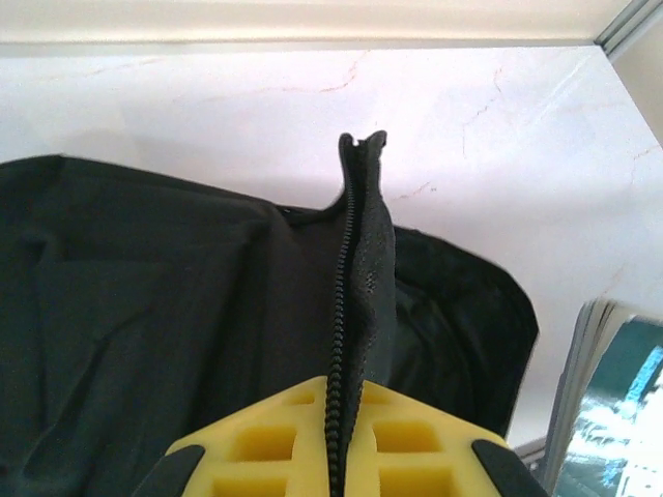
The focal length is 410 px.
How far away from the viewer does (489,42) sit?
0.632 meters

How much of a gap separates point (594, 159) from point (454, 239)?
0.916 feet

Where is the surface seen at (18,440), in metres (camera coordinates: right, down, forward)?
(-0.224, 0.137, 0.288)

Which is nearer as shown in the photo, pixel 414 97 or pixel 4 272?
pixel 4 272

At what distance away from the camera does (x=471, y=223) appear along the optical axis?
0.487 metres

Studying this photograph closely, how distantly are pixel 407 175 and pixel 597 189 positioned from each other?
0.279 metres

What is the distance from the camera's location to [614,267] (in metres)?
0.508

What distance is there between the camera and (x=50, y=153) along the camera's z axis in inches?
16.16

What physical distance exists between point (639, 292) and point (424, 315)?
11.24 inches

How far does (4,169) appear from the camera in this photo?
0.368 m

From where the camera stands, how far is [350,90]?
52.6 centimetres

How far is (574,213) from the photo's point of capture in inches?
20.77

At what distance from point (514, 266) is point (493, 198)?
9.1 centimetres

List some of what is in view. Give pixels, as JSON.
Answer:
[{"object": "student bag", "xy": [136, 312]}]

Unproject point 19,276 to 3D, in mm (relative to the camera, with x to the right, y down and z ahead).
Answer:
(-266, 25, 342)

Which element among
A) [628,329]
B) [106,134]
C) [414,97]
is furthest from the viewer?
[414,97]

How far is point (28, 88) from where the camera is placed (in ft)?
1.421

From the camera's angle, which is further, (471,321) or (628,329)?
(471,321)
